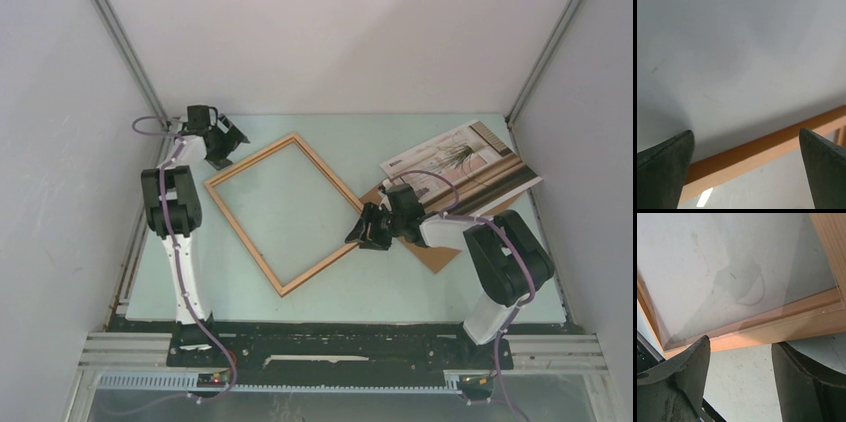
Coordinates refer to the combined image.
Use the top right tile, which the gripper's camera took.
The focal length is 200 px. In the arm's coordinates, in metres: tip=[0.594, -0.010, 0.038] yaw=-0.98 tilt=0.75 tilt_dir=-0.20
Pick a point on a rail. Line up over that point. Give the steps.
Rail: at (764, 147)
Going straight down, the gripper lands at: (731, 124)
Error right in the image ≈ 0.027 m
Error up in the image ≈ -0.026 m
Image right, in the arm's axes = (cos(yaw), sin(yaw)) = (cos(-0.98), sin(-0.98)) = (0.557, -0.830)
Image up, in the arm's axes = (-sin(yaw), cos(yaw)) = (0.830, 0.557)
Move = error right * image right + error up * image up = 0.027 * (0.557, -0.830) + (-0.026) * (0.830, 0.557) = (-0.007, -0.037) m
Goal = tip + move = (0.594, -0.010) + (-0.007, -0.037) = (0.587, -0.047) m
Length of the move = sqrt((-0.007)^2 + (-0.037)^2) = 0.038 m
Lined up to begin with (within 0.02 m)? 0.038 >= 0.02, so no
